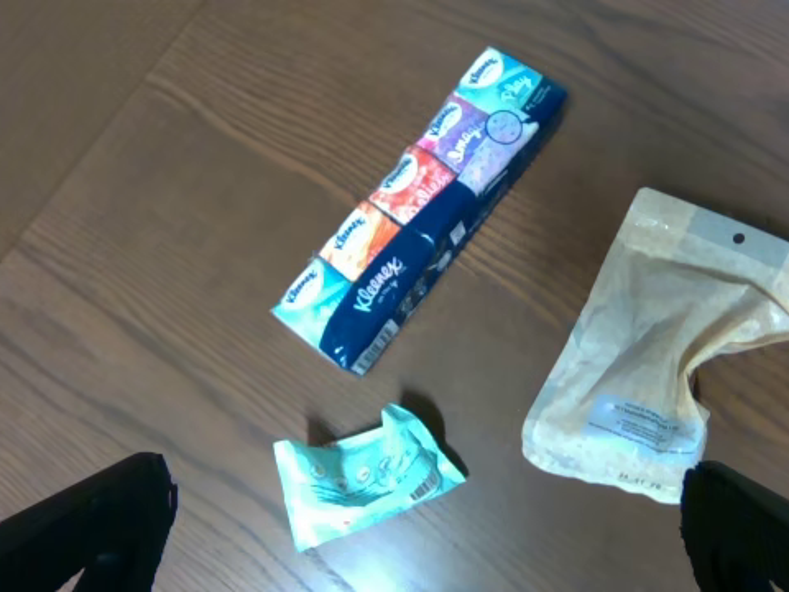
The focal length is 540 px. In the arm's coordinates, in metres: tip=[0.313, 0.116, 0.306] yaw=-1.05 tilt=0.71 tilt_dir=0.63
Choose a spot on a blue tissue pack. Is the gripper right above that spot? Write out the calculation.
Blue tissue pack: pixel (457, 171)
Where the gripper would land: (459, 444)
Gap right in the image ~ 0.001 m
Gap up in the image ~ 0.192 m
Image right, in the arm's axes = (cos(yaw), sin(yaw)) = (cos(-1.05), sin(-1.05)) = (0.498, -0.867)
Image up, in the arm's axes = (-sin(yaw), cos(yaw)) = (0.867, 0.498)
Move = gap right * image right + gap up * image up = 0.001 * (0.498, -0.867) + 0.192 * (0.867, 0.498) = (0.167, 0.095) m
Goal = tip + move = (0.313, 0.116) + (0.167, 0.095) = (0.480, 0.211) m
Distance to move = sqrt(0.167**2 + 0.095**2) = 0.192 m
Lined up (within 0.02 m)? 0.192 >= 0.02, so no
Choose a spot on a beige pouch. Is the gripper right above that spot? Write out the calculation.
Beige pouch: pixel (709, 290)
Where the gripper would land: (459, 444)
Gap right in the image ~ 0.176 m
Gap up in the image ~ 0.108 m
Image right, in the arm's axes = (cos(yaw), sin(yaw)) = (cos(-1.05), sin(-1.05)) = (0.498, -0.867)
Image up, in the arm's axes = (-sin(yaw), cos(yaw)) = (0.867, 0.498)
Move = gap right * image right + gap up * image up = 0.176 * (0.498, -0.867) + 0.108 * (0.867, 0.498) = (0.181, -0.099) m
Goal = tip + move = (0.313, 0.116) + (0.181, -0.099) = (0.494, 0.017) m
Distance to move = sqrt(0.181**2 + (-0.099)**2) = 0.206 m
Lined up (within 0.02 m)? 0.206 >= 0.02, so no
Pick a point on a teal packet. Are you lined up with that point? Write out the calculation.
Teal packet: pixel (359, 479)
Where the gripper would land: (459, 444)
Gap right in the image ~ -0.070 m
Gap up in the image ~ -0.025 m
Image right, in the arm's axes = (cos(yaw), sin(yaw)) = (cos(-1.05), sin(-1.05)) = (0.498, -0.867)
Image up, in the arm's axes = (-sin(yaw), cos(yaw)) = (0.867, 0.498)
Move = gap right * image right + gap up * image up = -0.070 * (0.498, -0.867) + (-0.025) * (0.867, 0.498) = (-0.057, 0.048) m
Goal = tip + move = (0.313, 0.116) + (-0.057, 0.048) = (0.256, 0.164) m
Distance to move = sqrt((-0.057)**2 + 0.048**2) = 0.075 m
Lined up (within 0.02 m)? 0.075 >= 0.02, so no
